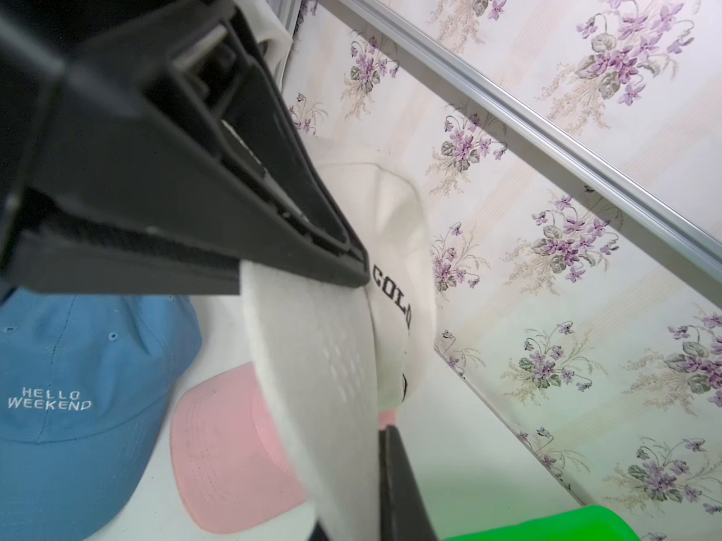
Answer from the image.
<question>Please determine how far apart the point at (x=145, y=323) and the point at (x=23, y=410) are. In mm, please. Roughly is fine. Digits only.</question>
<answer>96</answer>
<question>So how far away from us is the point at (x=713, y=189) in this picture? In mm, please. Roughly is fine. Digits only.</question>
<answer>356</answer>
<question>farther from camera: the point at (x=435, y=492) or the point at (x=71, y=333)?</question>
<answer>point at (x=435, y=492)</answer>
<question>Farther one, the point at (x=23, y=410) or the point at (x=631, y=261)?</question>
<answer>point at (x=631, y=261)</answer>
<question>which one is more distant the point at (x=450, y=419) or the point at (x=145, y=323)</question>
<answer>point at (x=450, y=419)</answer>
